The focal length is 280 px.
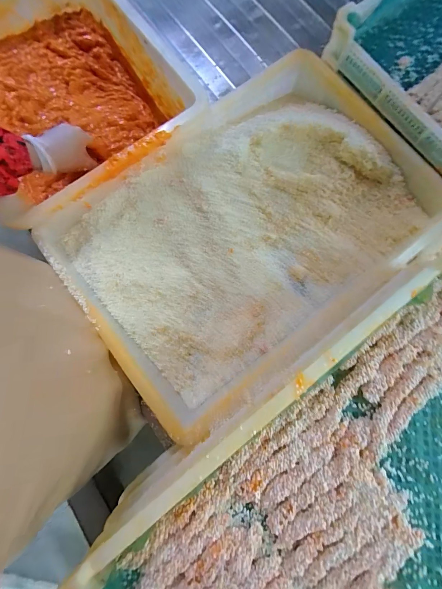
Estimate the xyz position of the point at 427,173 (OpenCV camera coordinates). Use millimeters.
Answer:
(367, -215, 489)

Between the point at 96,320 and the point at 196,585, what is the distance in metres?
0.324

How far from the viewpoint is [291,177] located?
0.502m

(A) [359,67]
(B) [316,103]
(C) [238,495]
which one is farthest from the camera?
(B) [316,103]

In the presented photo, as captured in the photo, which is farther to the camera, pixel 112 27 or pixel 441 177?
pixel 112 27

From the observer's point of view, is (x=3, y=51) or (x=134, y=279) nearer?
(x=134, y=279)

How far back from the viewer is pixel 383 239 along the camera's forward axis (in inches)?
20.27

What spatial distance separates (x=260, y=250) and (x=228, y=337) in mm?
181

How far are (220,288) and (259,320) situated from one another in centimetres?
9.5

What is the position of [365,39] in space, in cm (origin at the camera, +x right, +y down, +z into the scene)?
(26.0, -46.3, 48.5)

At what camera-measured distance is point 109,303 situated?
47.0cm

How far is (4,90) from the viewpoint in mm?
545

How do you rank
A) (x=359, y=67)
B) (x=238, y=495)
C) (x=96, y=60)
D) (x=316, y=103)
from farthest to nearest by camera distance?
(x=96, y=60) > (x=316, y=103) > (x=359, y=67) > (x=238, y=495)

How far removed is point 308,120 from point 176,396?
542 mm

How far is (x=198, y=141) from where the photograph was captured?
49.2 cm

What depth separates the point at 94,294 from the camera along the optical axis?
46.5cm

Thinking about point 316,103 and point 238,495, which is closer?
point 238,495

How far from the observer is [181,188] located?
49.7 cm

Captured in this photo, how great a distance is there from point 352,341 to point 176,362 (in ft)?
1.014

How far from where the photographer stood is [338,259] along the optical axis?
20.88 inches

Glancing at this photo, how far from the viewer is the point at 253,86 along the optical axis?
19.75 inches

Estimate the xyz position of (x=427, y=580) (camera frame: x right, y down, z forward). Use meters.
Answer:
(0.220, 0.304, 0.316)

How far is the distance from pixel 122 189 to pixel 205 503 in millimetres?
463
